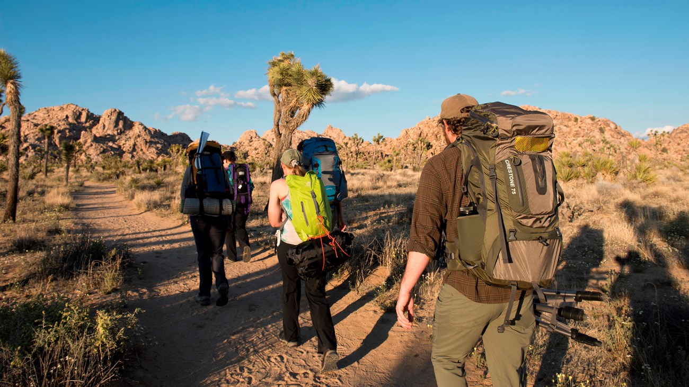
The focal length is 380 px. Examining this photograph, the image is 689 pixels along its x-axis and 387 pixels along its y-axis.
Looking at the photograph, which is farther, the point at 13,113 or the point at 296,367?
the point at 13,113

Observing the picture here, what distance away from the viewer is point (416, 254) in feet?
6.61

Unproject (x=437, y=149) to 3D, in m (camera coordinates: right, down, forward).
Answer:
(18.09, -8.66, 74.44)

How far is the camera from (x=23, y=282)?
17.0 feet

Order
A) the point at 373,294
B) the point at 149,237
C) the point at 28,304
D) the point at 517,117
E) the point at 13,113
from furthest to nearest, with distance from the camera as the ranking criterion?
the point at 13,113 → the point at 149,237 → the point at 373,294 → the point at 28,304 → the point at 517,117

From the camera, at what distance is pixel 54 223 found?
9766mm

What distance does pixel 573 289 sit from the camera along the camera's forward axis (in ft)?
16.2

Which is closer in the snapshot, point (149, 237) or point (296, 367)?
point (296, 367)

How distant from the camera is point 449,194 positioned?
2.03 meters

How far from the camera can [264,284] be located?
236 inches

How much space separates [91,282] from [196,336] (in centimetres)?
211

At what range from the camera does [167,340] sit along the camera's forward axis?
162 inches

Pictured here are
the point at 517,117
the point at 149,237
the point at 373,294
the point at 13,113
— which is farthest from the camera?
the point at 13,113

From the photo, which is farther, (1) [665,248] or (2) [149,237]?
(2) [149,237]

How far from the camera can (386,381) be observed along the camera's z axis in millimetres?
3480

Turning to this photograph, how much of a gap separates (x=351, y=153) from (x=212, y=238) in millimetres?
46951

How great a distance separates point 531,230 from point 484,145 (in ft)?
1.48

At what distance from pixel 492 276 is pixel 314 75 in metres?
10.3

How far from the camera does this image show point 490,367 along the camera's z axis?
2.06 meters

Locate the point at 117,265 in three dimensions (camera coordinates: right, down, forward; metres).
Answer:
(-3.28, 1.04, 5.52)

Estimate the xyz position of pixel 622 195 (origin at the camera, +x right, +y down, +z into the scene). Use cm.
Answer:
(844, 6, 1162)

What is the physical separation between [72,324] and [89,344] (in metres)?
0.24

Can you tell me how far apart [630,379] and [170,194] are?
701 inches
